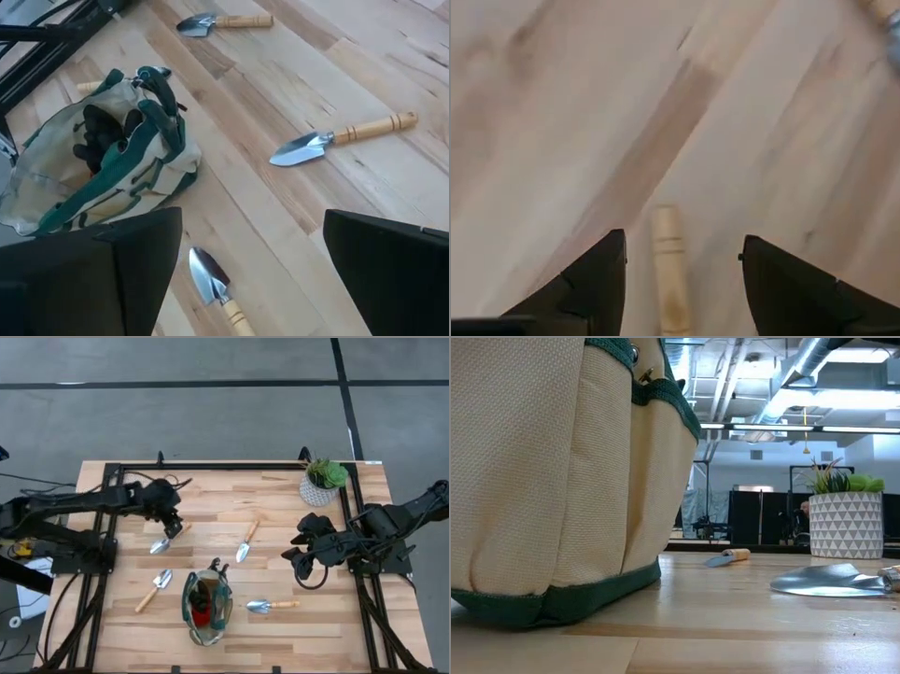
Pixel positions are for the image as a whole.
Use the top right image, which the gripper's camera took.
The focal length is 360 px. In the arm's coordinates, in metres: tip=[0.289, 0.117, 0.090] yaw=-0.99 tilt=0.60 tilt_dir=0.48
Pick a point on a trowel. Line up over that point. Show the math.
Trowel: pixel (672, 292)
Spot straight below the gripper: (669, 265)
Gap right in the picture ≈ 0.002 m
Gap up in the picture ≈ -0.015 m
Picture right, in the arm's axes = (cos(yaw), sin(yaw)) = (cos(-0.99), sin(-0.99)) = (0.549, -0.836)
Picture up, in the arm's axes = (-sin(yaw), cos(yaw)) = (0.836, 0.549)
Move = gap right · picture right + gap up · picture up = 0.002 · (0.549, -0.836) + (-0.015) · (0.836, 0.549) = (-0.011, -0.010) m
Target = tip + move = (0.289, 0.117) + (-0.011, -0.010) = (0.278, 0.107) m
Length of the move = √((-0.011)² + (-0.010)²) = 0.015 m
Lined up before moving (within 0.02 m)? 0.015 < 0.02, so yes
